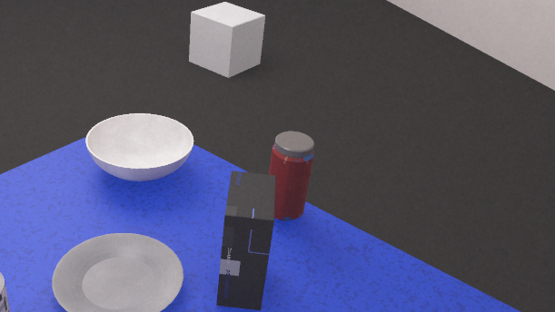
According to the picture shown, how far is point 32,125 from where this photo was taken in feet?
7.490

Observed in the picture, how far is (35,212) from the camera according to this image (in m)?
0.928

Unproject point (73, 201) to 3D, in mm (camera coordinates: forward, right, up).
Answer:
(965, -351, -79)

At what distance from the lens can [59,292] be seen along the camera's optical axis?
2.530 feet

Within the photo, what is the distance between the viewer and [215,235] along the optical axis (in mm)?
940

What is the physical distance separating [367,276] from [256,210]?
0.262 meters

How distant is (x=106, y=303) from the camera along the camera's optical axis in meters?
0.783

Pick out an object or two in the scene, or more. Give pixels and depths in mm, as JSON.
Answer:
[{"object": "box", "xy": [246, 239], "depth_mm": 747}, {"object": "bowl", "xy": [139, 146], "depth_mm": 1123}, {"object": "plate", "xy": [117, 278], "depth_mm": 824}]

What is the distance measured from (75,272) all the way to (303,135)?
1.376 feet

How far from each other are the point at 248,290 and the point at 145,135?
46.4cm

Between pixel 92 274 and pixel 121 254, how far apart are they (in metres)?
0.057

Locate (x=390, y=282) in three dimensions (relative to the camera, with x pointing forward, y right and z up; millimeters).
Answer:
(901, 173, -195)

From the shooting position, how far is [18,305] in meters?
0.763

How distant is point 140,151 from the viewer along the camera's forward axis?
3.654 ft

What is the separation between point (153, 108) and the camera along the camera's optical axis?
2.529 metres
